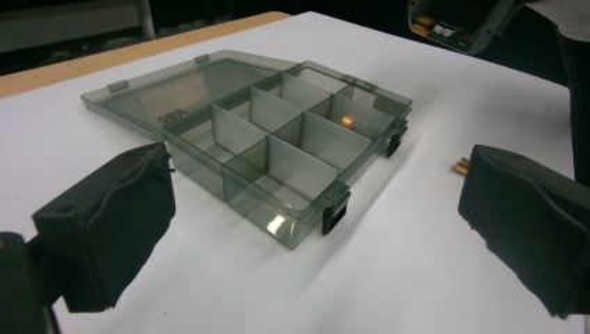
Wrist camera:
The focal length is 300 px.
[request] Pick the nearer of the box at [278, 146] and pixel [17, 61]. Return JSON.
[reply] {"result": "box at [278, 146]"}
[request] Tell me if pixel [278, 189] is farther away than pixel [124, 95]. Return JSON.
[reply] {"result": false}
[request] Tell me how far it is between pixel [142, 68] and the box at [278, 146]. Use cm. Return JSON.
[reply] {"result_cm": 26}
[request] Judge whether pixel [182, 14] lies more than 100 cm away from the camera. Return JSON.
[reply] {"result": true}
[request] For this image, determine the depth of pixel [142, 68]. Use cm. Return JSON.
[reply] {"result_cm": 38}
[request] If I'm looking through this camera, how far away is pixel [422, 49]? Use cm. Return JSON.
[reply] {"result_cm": 56}
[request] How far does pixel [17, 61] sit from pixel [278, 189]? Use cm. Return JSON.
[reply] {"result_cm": 187}
